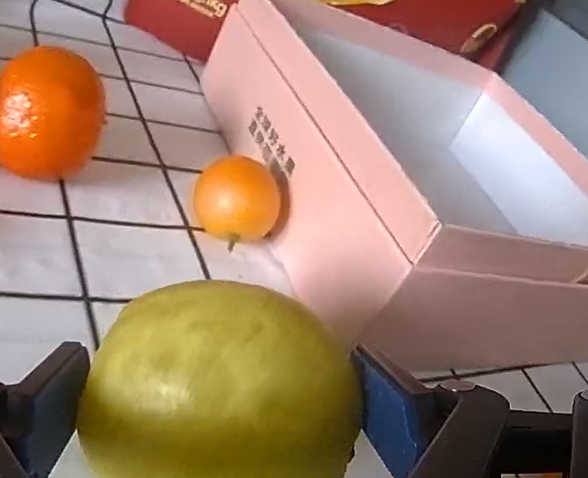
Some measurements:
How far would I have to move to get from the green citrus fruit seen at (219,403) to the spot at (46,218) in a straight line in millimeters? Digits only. 128
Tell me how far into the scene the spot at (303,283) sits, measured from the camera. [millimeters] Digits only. 240
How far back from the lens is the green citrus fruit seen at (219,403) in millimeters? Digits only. 113
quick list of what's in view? green fruit, two orange fruits, open pink box, red packaging, gripper fingers, tablecloth
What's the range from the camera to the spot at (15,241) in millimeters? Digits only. 197
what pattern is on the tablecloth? It has a grid of dark lines on a white background.
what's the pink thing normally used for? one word Storage
